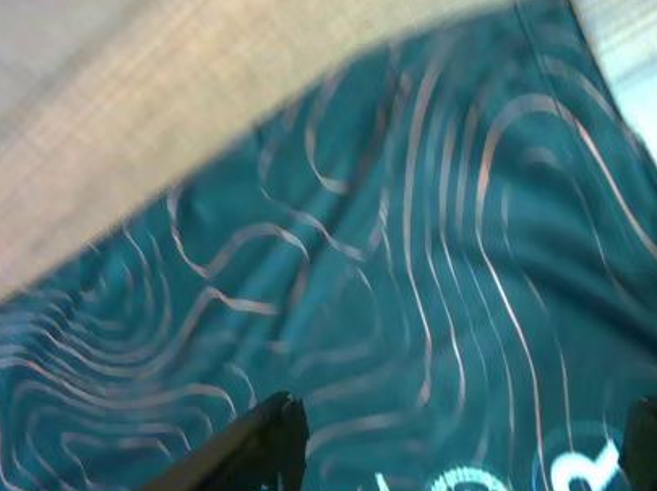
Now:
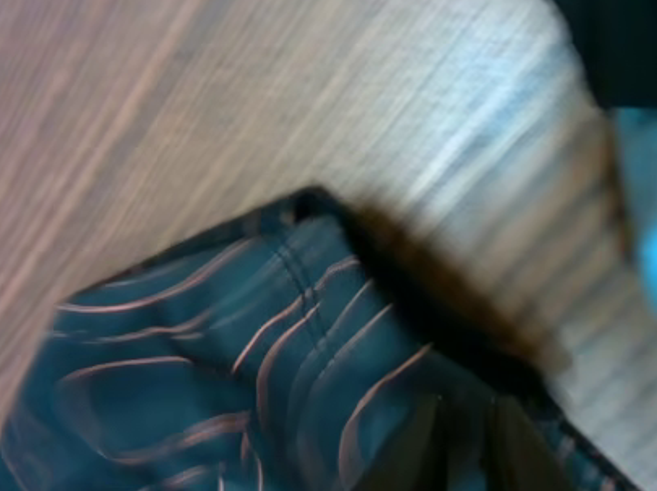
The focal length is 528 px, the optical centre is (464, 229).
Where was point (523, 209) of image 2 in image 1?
out of view
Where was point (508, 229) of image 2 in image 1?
out of view
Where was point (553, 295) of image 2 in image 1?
out of view
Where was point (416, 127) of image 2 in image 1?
out of view
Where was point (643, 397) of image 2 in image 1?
out of view
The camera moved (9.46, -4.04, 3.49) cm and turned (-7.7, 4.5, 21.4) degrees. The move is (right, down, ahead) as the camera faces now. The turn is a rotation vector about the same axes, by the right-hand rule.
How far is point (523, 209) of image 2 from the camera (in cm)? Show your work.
Match in image 1: out of view, so can't triangulate
Estimated depth ≈ 14.3 cm
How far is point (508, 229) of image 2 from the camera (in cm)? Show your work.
Match in image 1: out of view, so can't triangulate
Estimated depth ≈ 14.5 cm
